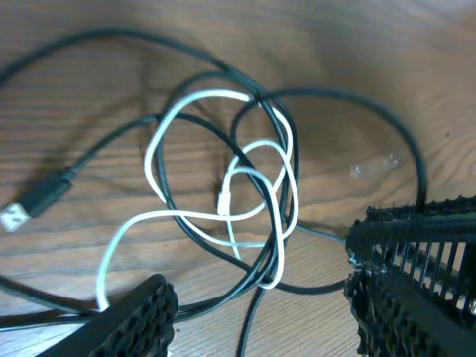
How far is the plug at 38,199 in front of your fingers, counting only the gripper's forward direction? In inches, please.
~3.5 inches.
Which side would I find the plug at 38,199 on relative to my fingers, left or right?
Left.
